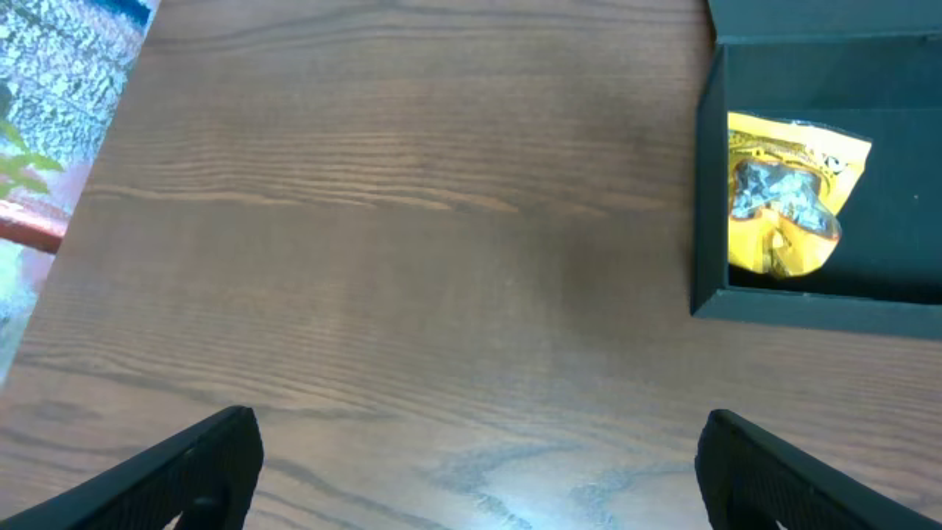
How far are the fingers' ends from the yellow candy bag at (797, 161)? 33.8 cm
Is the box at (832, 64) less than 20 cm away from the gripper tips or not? no
